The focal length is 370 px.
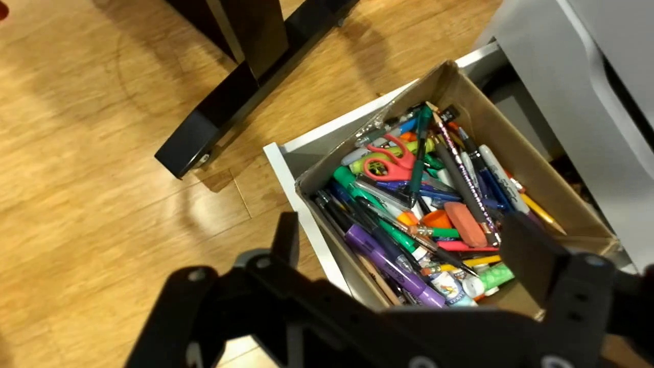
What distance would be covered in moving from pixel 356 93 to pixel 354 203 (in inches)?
24.47

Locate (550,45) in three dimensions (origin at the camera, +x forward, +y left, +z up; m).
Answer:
(0.387, -0.227, 0.145)

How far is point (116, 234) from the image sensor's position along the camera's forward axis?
0.931 metres

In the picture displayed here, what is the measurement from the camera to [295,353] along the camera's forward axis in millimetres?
99

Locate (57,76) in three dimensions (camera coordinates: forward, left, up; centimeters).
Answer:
(99.4, 72.2, 29.0)

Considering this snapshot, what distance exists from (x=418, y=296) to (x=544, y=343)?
308 millimetres

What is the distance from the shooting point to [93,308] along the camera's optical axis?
2.971 feet

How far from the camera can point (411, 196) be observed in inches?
15.63

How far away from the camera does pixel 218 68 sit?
99.9cm

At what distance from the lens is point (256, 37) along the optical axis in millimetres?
675

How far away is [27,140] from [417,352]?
47.81 inches

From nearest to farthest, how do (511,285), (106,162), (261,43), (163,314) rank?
(163,314) < (511,285) < (261,43) < (106,162)

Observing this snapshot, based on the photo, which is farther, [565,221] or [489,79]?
[489,79]

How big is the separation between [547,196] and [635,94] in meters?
0.112

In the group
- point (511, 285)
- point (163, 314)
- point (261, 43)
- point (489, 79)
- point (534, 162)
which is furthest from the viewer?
point (261, 43)

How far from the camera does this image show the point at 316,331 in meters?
0.085

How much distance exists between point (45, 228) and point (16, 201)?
10.7cm

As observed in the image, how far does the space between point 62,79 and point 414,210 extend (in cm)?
104.0

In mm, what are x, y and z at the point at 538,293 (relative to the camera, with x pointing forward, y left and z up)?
(132, -73, -37)

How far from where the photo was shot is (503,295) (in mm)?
396

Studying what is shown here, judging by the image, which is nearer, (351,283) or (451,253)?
(451,253)

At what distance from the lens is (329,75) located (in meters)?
0.980

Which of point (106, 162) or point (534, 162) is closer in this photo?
point (534, 162)
